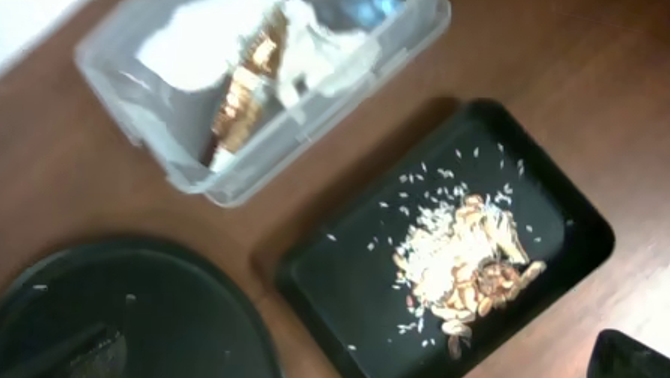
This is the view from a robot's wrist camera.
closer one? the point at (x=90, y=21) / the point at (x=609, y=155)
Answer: point at (x=609, y=155)
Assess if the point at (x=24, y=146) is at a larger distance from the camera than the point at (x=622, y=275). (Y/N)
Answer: Y
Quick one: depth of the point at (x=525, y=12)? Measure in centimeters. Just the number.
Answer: 49.3
